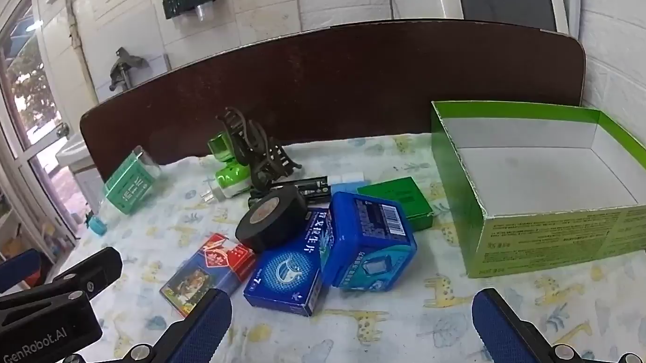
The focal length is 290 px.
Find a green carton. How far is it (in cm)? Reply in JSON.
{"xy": [546, 185], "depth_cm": 29.2}
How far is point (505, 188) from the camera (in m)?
0.292
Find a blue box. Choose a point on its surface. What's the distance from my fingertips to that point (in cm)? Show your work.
Where the fingertips would meet: at (355, 286), depth ~ 12.9 cm
Blue box: at (369, 245), depth ~ 17.7 cm
Forward = object depth - fingertip depth = 17.7 - 12.9 = 4.8 cm
Right of the fingertips ~ 0.9 cm
Down from the fingertips ~ -1.3 cm
Total distance = sqrt(forward**2 + right**2 + down**2) = sqrt(4.8**2 + 0.9**2 + (-1.3)**2) = 5.1 cm
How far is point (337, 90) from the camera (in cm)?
32.5
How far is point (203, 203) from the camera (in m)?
0.311
